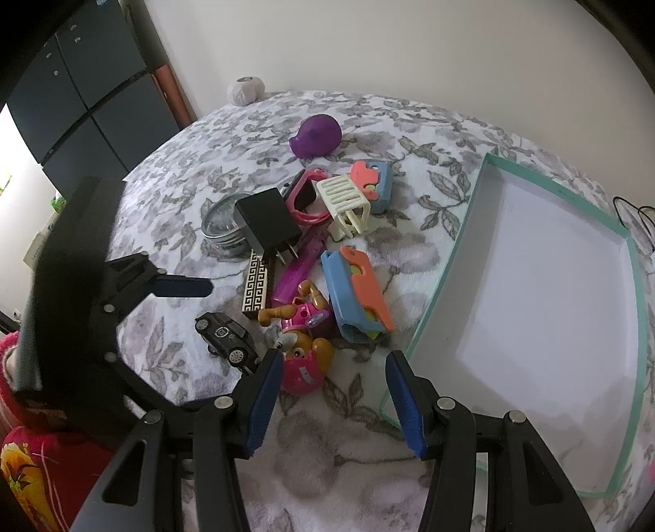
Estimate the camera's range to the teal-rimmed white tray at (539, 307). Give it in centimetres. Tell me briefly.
Maybe 15.4 cm.

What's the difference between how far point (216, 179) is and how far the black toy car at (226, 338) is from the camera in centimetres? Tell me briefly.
Something like 17.3 cm.

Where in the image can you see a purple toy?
(317, 135)

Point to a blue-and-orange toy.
(356, 295)

